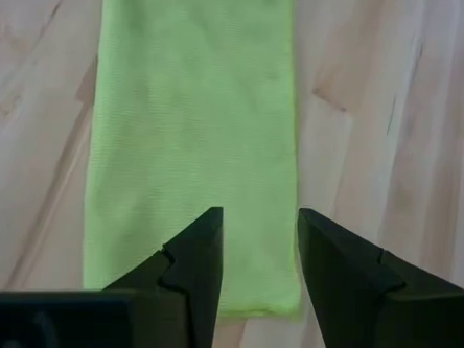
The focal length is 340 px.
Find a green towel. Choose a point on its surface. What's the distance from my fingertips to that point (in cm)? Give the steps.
Where the fingertips would meet: pixel (262, 222), depth ≈ 11.0 cm
Green towel: pixel (193, 139), depth ≈ 23.1 cm
Forward = object depth - fingertip depth = 23.1 - 11.0 = 12.1 cm
Right of the fingertips ≈ -3.5 cm
Down from the fingertips ≈ -3.5 cm
Straight-line distance = √(forward² + right² + down²) = √(12.1² + (-3.5)² + (-3.5)²) = 13.1 cm
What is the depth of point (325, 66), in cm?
27.6
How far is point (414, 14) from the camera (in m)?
0.319
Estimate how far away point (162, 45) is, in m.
0.235
